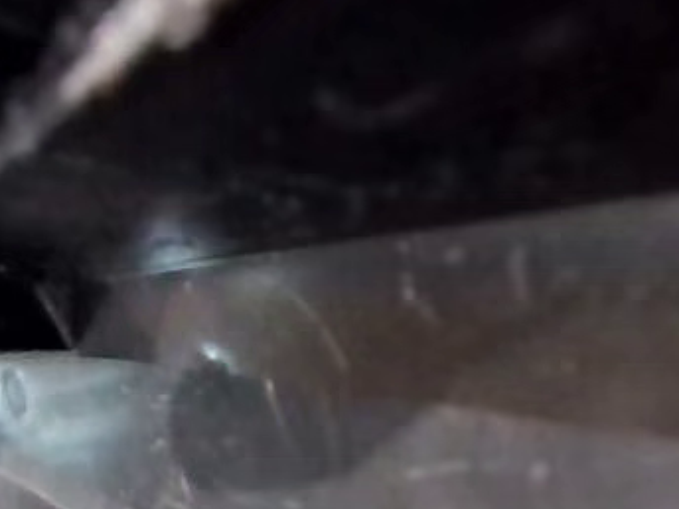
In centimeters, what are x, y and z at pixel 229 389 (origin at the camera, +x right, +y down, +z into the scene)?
(-1.4, 1.7, 7.7)

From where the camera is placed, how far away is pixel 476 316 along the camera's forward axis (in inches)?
2.71

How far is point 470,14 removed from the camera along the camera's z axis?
0.036 metres

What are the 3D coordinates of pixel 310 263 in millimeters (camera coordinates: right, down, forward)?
(-3, 1, 68)

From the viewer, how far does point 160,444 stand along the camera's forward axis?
0.259ft

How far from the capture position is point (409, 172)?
0.050 m

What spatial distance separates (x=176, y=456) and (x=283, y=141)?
0.049m

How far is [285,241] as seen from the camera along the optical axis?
6.7 centimetres

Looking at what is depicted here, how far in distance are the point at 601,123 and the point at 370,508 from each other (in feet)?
0.150

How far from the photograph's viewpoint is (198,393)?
7.7 centimetres

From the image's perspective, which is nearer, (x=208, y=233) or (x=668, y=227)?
(x=668, y=227)

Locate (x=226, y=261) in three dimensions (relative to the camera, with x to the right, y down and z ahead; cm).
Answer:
(-1.3, 0.1, 7.2)

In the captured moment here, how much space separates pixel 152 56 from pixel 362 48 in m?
0.013

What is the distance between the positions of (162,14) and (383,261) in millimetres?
35

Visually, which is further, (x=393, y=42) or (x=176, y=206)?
(x=176, y=206)

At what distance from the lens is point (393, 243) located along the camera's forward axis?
63 millimetres

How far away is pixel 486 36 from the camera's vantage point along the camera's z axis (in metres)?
0.037

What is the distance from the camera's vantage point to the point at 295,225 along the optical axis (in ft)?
0.205
